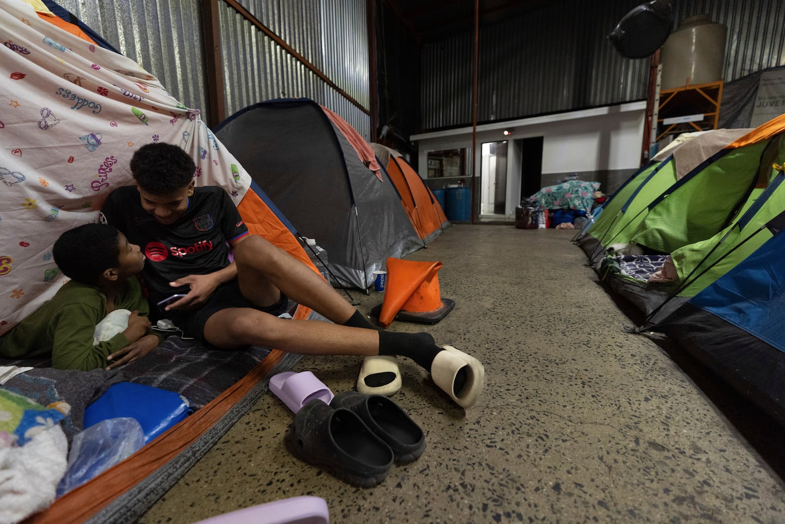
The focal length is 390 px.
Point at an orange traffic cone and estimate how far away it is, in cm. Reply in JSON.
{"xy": [412, 293], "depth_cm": 167.6}
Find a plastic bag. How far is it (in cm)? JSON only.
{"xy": [100, 450], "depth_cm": 83.4}
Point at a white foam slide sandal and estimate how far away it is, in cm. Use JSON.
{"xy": [451, 369], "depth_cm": 105.4}
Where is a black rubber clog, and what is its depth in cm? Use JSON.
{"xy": [339, 444], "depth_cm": 91.1}
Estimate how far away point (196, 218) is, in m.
1.371
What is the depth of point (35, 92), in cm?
114.3
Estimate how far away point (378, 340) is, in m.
1.138
